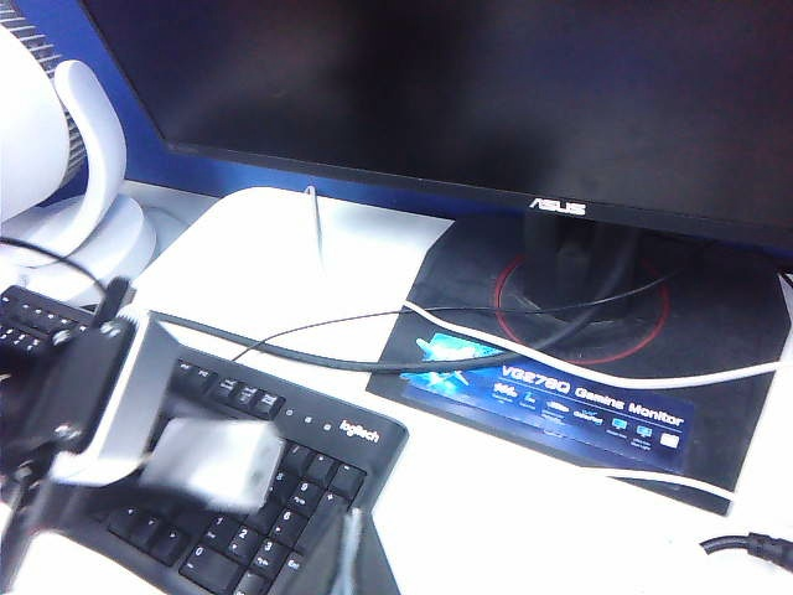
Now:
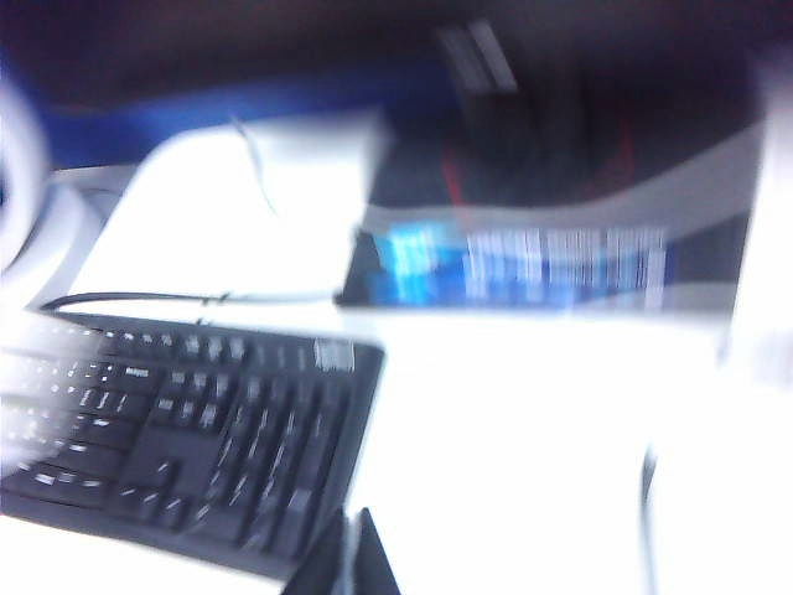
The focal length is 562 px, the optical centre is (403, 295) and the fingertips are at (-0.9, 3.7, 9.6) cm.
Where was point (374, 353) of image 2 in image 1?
[397, 430]
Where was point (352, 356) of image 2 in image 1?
[376, 428]
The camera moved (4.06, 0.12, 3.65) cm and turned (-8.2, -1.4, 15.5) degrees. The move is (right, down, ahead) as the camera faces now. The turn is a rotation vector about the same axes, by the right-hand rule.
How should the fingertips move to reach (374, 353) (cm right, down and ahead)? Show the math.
Match in image 1: (397, 430)
Lens distortion: small
Corrected for the turn = (397, 430) rotated by (8.2, 1.4, -15.5) degrees = (435, 343)
Shift in x = 435 - 374 = 61 px
Pixels from centre = 435 - 403 = 32 px
Depth = (focal length * move right - pixels from centre * move ahead) / shift = (562 * 4.06 - 32 * 3.65) / 61 = (2281.72 - 116.8) / 61 = 2164.92 / 61 = 35.5 cm
Right of the camera = (x - centre x) * depth / focal length = (374 - 403) * 35.5 / 562 = -1.8 cm
Down from the camera = (y - centre y) * depth / focal length = (353 - 295) * 35.5 / 562 = 3.7 cm
Offset = (right, down, depth) - fingertips = (-1.8, 3.7, 35.5) - (-0.9, 3.7, 9.6) = (-0.9, 0.0, 25.9) cm
Between the fingers? no
